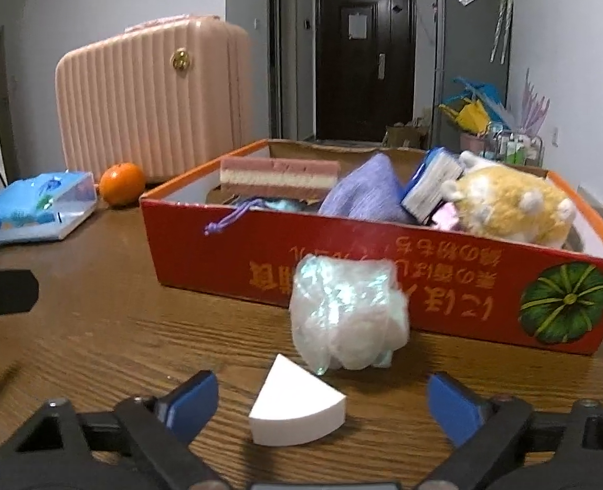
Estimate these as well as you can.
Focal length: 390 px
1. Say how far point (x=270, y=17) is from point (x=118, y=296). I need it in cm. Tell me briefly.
In the real scene, point (x=270, y=17) and point (x=118, y=296) are separated by 368.0cm, point to point.
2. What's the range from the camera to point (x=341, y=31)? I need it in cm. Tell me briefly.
In camera coordinates, point (x=341, y=31) has a depth of 416.5cm.
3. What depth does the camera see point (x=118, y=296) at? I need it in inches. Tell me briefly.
In this image, the depth of point (x=118, y=296) is roughly 11.0in.
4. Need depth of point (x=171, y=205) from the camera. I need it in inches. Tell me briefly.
Along the camera's viewing axis, point (x=171, y=205) is 9.9in out.
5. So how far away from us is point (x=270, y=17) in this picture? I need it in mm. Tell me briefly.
The estimated depth of point (x=270, y=17) from the camera is 3229mm.
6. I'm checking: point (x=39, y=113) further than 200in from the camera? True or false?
false
